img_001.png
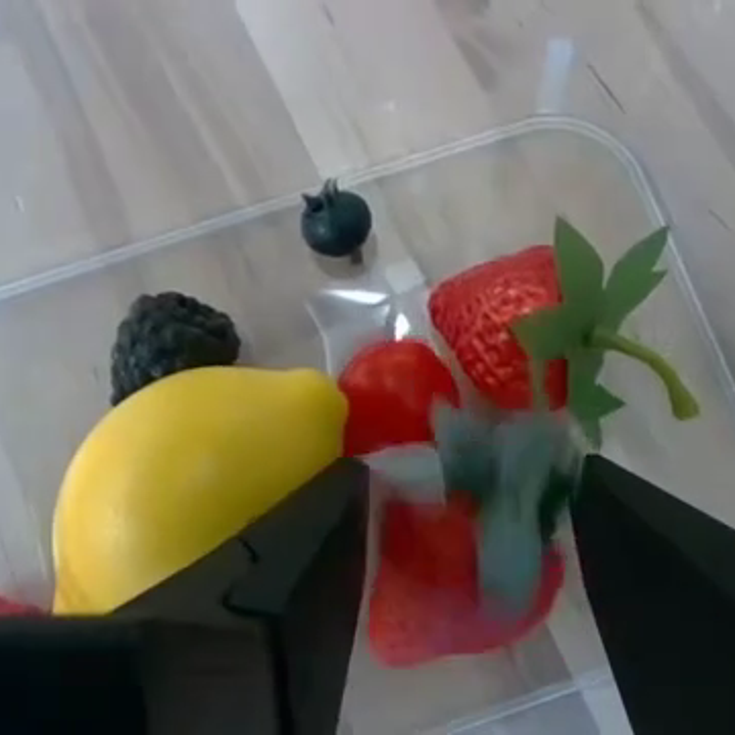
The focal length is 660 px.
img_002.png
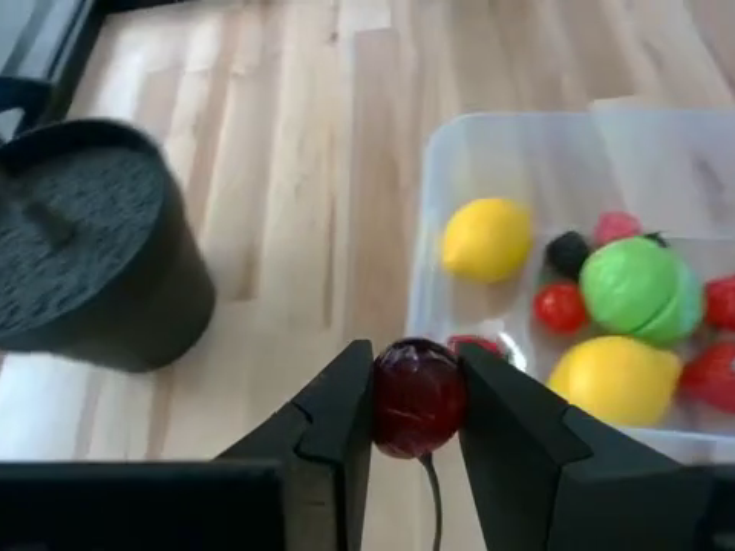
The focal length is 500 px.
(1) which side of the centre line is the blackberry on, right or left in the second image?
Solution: right
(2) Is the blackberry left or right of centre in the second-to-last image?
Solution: left
